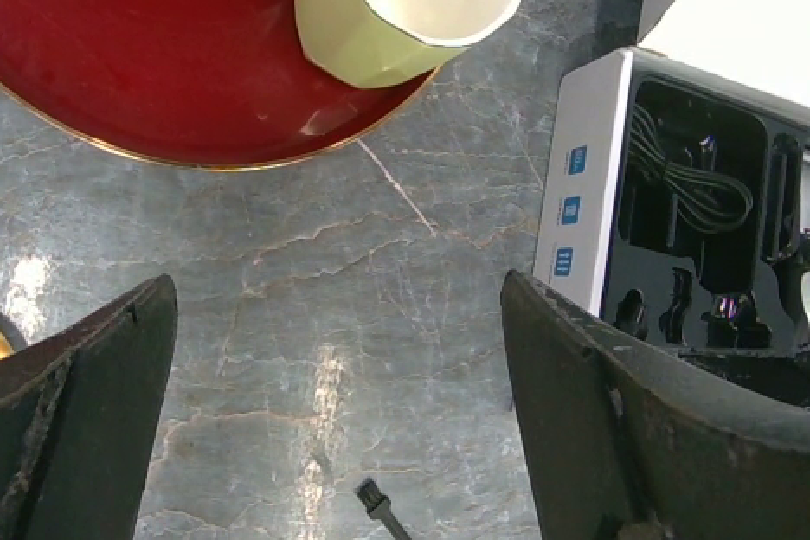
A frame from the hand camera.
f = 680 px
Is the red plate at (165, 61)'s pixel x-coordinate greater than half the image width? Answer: no
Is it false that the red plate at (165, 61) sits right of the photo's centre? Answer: yes
